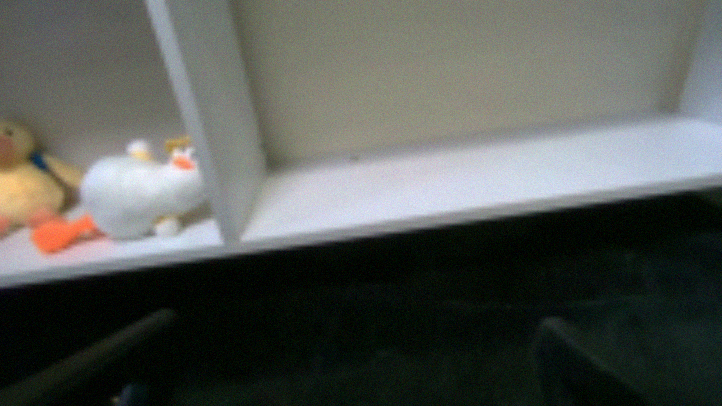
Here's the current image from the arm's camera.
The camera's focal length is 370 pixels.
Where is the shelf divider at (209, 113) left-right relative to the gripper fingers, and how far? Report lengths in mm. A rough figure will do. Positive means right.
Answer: -123
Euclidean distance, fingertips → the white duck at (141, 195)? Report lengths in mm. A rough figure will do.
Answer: 287
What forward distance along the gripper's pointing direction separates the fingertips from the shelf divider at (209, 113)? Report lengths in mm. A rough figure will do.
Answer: 216
